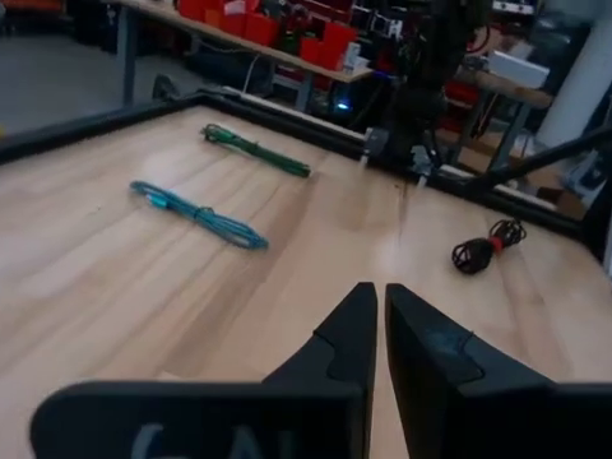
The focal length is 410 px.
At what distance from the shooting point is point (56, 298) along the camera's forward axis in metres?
0.29

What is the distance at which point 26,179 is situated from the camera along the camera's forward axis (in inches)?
15.90

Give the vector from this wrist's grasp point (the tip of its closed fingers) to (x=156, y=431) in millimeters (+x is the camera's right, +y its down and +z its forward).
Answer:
(-33, -3, -72)

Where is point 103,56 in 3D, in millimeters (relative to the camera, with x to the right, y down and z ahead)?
(-1849, -1592, 3982)

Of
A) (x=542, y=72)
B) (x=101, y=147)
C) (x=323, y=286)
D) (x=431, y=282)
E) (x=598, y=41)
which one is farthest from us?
(x=598, y=41)

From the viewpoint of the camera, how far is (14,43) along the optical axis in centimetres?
356.1

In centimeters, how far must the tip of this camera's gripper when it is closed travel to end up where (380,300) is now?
28.5

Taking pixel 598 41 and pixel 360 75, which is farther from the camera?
pixel 598 41

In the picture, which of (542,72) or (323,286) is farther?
(542,72)

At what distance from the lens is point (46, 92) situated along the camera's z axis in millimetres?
2888

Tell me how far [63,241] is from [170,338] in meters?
0.13

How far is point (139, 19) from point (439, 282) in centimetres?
295.5

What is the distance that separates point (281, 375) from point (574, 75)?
5.54m

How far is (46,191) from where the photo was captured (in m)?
0.40

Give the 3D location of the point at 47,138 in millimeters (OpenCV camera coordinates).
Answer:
(-271, -96, 462)

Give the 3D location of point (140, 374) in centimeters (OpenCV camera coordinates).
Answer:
(-9.8, 8.7, 25.6)

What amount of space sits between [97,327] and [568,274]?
1.904 ft

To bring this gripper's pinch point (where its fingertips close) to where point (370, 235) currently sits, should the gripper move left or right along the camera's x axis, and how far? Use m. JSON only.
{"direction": "right", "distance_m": 0.058}

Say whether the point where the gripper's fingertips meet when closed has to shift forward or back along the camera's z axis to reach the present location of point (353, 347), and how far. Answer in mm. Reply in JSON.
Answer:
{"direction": "back", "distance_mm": 39}

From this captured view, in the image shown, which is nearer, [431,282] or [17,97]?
[431,282]

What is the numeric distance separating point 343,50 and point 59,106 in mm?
1860

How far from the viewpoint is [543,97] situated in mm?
2037

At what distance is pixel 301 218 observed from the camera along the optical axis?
0.49 metres

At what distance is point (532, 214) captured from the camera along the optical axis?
2.302 ft

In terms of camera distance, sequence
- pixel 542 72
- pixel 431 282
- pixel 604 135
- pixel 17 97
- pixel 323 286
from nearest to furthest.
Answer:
pixel 323 286 → pixel 431 282 → pixel 604 135 → pixel 542 72 → pixel 17 97

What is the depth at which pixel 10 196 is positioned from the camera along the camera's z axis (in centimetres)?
37.5

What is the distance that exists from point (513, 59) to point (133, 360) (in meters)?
2.37
